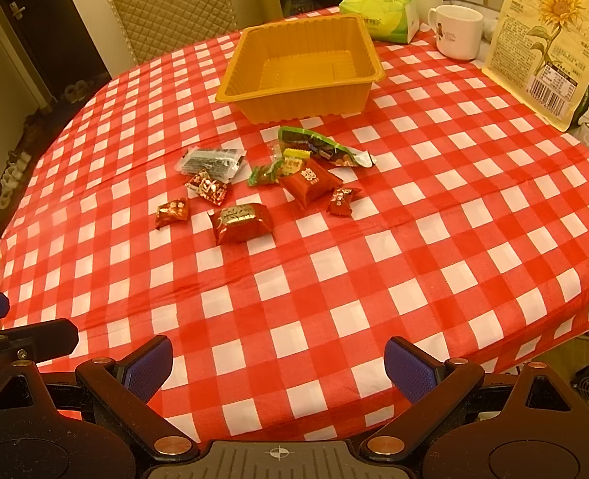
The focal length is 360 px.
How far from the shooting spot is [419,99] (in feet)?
1.558

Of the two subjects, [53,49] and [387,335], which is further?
[53,49]

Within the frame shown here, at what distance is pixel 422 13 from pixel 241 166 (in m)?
0.534

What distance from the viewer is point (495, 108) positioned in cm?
44.6

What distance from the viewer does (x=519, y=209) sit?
0.340 metres

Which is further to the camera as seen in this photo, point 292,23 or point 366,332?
point 292,23

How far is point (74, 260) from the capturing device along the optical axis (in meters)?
0.407

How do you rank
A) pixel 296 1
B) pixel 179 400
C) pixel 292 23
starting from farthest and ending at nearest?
pixel 296 1
pixel 292 23
pixel 179 400

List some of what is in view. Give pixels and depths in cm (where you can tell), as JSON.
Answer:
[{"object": "tissue pack", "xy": [382, 9], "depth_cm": 55.4}, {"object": "red packet", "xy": [241, 221], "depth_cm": 35.8}, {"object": "white mug", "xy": [457, 31], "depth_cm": 48.7}, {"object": "sunflower seed bag", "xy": [557, 29]}, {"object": "small red candy", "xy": [173, 213], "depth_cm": 39.9}]

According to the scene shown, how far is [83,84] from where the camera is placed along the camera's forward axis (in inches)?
101.96

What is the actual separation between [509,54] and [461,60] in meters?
0.106

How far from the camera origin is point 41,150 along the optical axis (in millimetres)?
2179

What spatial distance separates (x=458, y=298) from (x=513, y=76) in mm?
395

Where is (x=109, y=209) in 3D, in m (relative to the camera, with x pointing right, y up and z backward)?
(-0.251, 0.043, -0.449)

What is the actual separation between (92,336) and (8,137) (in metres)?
2.770

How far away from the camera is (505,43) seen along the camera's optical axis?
442mm

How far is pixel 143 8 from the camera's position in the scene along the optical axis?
1062mm

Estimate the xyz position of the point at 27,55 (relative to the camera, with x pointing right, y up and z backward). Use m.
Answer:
(-2.350, 1.685, -2.262)
